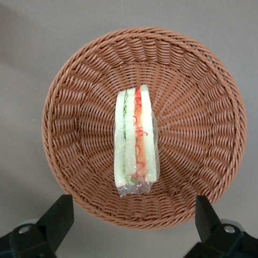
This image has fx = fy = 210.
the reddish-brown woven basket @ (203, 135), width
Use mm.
Close to 290 millimetres.
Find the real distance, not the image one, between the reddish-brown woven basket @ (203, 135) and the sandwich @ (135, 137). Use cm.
About 13 centimetres, straight-line.
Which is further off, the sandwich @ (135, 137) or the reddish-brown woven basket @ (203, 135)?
The reddish-brown woven basket.
